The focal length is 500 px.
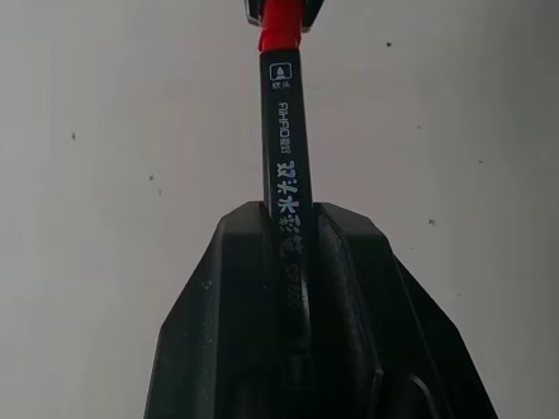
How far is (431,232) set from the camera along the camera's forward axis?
0.485 feet

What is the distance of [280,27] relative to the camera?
107mm

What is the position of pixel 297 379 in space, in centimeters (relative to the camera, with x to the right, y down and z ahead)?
(0.3, 2.5, 7.5)

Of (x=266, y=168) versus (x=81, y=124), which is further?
(x=81, y=124)

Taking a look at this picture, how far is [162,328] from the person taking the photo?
67 mm

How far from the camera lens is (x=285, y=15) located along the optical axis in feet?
0.36

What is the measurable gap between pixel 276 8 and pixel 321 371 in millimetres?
78

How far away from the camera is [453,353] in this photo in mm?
64

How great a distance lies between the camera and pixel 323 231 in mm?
83

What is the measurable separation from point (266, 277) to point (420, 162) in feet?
0.34

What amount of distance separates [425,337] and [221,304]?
0.03m

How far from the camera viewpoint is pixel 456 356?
0.211 ft

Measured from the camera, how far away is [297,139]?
93 mm

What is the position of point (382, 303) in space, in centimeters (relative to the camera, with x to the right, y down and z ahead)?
(1.3, 1.2, 6.6)

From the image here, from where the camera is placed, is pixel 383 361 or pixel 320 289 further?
pixel 320 289

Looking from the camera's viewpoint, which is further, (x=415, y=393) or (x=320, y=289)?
(x=320, y=289)

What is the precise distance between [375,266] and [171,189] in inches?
4.34
